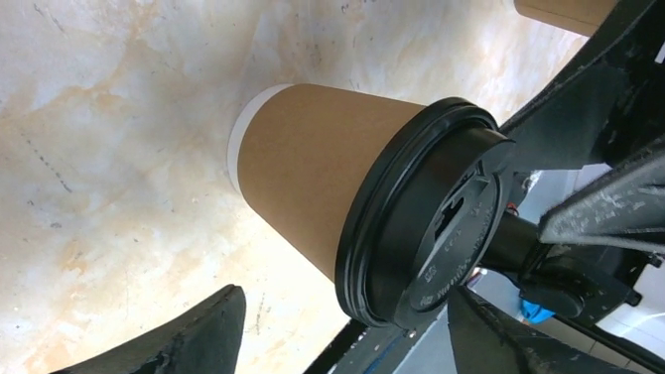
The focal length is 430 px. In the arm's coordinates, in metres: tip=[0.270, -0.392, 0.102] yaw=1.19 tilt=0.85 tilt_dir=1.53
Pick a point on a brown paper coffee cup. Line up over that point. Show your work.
Brown paper coffee cup: pixel (312, 131)
Spot straight below the gripper: (344, 293)
Gap right in the image ≈ 0.022 m (as if seen from straight overhead; perspective puts the point's pixel left of the landing spot)
Gap up in the image ≈ 0.043 m
Image right, in the arm's axes = (cos(yaw), sin(yaw)) = (cos(1.19), sin(1.19)) = (0.372, 0.928)
Image up, in the arm's axes = (-sin(yaw), cos(yaw)) = (-0.928, 0.372)
Move = gap right * image right + gap up * image up = 0.022 * (0.372, 0.928) + 0.043 * (-0.928, 0.372) = (-0.032, 0.036) m
Target = tip + move = (0.270, -0.392) + (-0.032, 0.036) = (0.238, -0.356) m
Length of the move = sqrt((-0.032)^2 + 0.036^2) = 0.048 m
Lined up already (within 0.02 m)? 0.048 >= 0.02, so no
